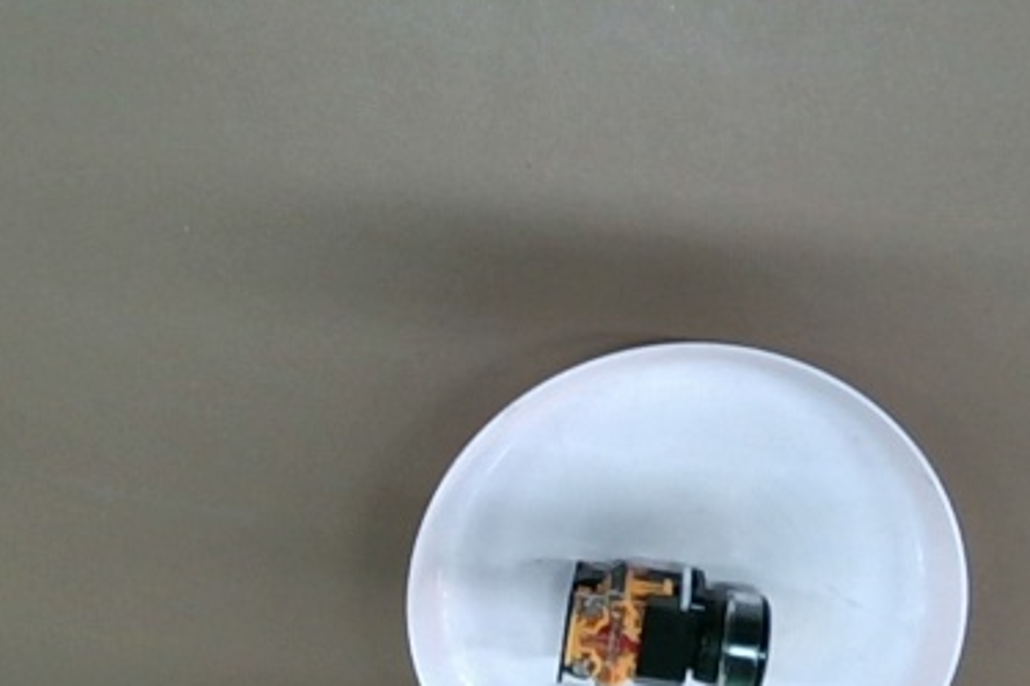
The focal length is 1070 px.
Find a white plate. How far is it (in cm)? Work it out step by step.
Location: (736, 464)
Edge pixels: (408, 600), (965, 600)
Size in the image = 965 - 408 = 557 px
Real size ~ 18.3 cm
Distance = focal length * real size / size in the image = 1070 * 18.3 / 557 = 35.2 cm
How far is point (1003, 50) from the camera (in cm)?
32.8
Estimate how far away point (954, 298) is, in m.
0.347
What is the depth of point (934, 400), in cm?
35.5
